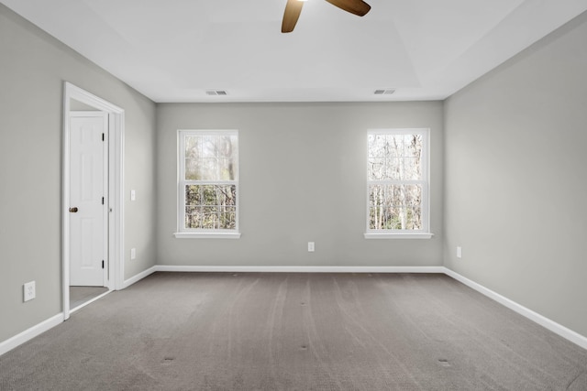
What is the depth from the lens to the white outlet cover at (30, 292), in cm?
235.2
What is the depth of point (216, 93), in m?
3.938
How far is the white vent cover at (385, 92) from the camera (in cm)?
390.4
